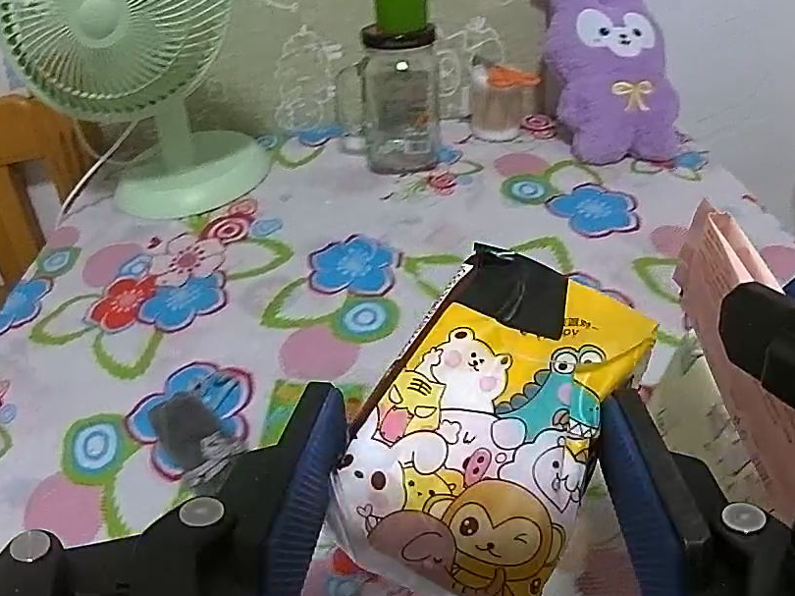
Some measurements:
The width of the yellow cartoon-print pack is 0.044 m.
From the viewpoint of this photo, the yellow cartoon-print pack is 0.106 m away.
